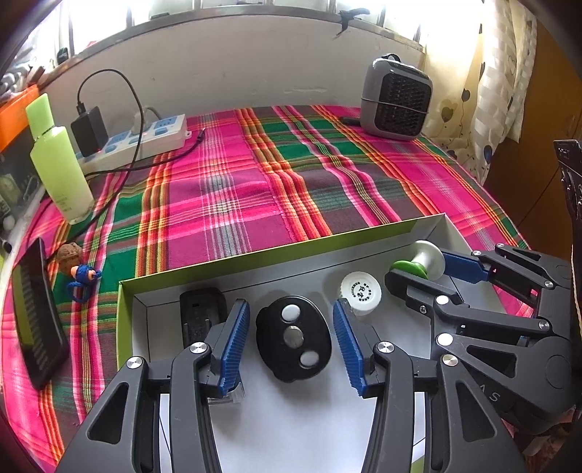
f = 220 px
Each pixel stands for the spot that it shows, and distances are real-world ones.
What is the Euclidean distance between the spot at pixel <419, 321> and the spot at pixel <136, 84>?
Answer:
Around 553 mm.
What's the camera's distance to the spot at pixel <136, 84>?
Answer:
Around 269 mm.
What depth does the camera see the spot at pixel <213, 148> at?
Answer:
Around 248 mm.
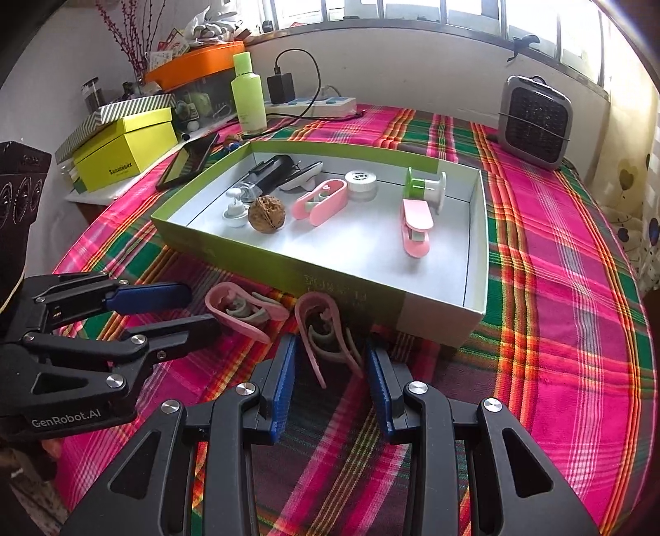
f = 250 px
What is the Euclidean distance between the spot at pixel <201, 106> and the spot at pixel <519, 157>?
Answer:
Around 677 mm.
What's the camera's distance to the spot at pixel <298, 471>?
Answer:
Around 90 mm.
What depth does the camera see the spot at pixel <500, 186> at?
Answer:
Around 213 mm.
